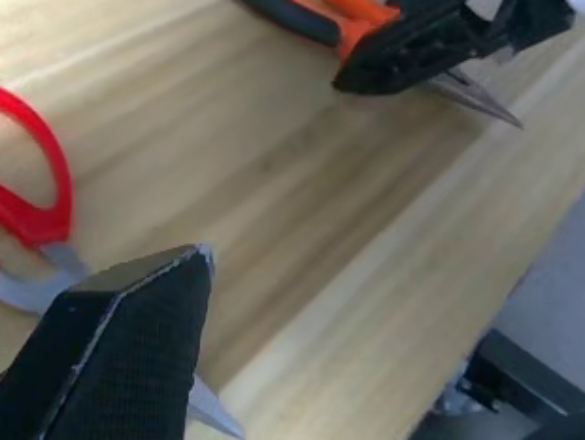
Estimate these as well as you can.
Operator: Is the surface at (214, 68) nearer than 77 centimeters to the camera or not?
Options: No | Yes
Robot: Yes
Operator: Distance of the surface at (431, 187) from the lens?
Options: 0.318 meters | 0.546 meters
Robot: 0.318 meters
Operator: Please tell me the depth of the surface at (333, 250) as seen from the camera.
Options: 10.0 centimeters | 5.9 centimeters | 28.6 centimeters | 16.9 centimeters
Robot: 28.6 centimeters
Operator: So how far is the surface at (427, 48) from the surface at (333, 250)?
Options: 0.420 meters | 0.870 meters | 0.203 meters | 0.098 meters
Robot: 0.098 meters
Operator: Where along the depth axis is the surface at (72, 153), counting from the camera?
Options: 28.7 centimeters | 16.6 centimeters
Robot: 28.7 centimeters
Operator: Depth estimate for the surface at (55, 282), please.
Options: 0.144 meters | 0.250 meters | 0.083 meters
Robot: 0.250 meters
